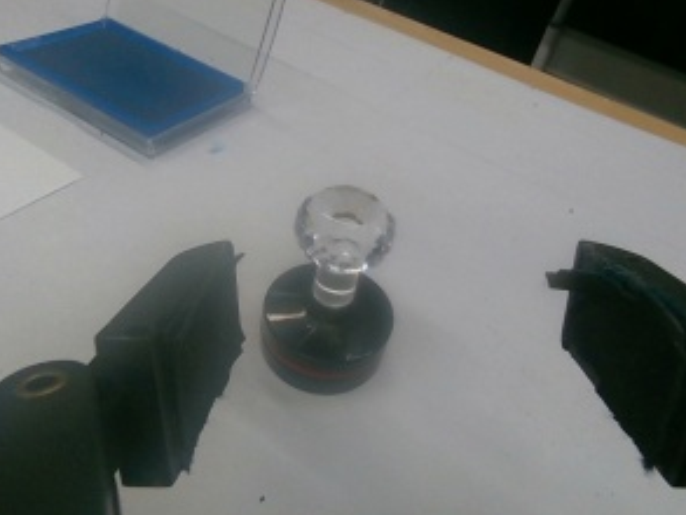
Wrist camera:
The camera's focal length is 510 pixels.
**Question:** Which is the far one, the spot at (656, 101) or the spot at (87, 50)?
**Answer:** the spot at (656, 101)

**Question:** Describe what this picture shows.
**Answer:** A round black stamp with a clear knob handle stands on a white table between two dark gripper fingers, with an open blue ink pad behind it.

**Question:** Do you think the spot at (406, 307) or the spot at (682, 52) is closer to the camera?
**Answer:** the spot at (406, 307)

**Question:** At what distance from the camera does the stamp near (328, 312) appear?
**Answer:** roughly 7.8 inches

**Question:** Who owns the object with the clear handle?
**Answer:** Can't tell from the photo

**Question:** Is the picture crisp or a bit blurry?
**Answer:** A bit blurry and hazy

